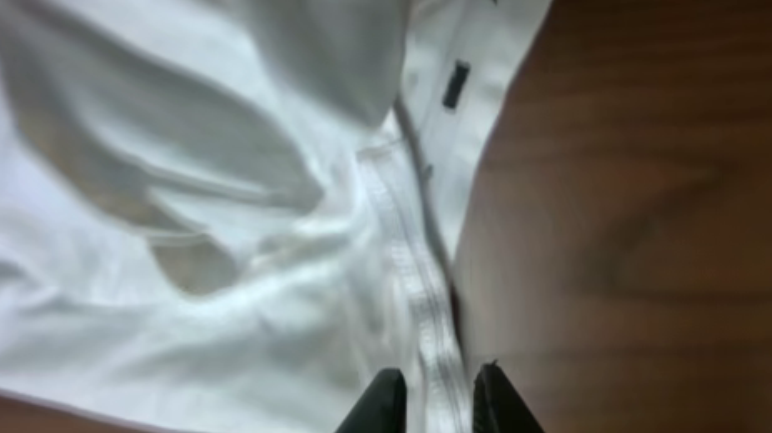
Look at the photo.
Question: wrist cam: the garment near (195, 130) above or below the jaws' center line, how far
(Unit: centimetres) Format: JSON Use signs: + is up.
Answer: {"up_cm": 2.6}

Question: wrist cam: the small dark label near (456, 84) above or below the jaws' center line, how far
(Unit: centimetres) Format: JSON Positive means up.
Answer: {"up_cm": 3.8}

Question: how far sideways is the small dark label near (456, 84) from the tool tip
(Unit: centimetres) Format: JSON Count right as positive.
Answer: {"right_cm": 0.4}

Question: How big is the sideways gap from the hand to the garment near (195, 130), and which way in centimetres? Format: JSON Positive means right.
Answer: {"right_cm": -7.4}

